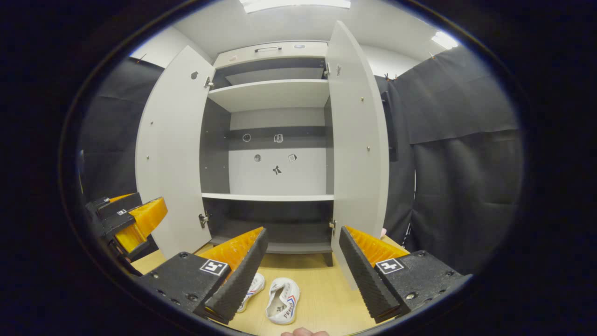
[INFO] the spot at (379, 77) depth estimate: 0.681m.
[INFO] the spot at (416, 147) depth (from camera): 0.690m.
[INFO] range to the spot at (419, 199): 0.678m.
[INFO] camera depth of the spot at (412, 137): 0.703m.
[INFO] the spot at (410, 181) range from camera: 0.694m.
[INFO] camera-to-spot at (411, 223) distance: 0.707m.
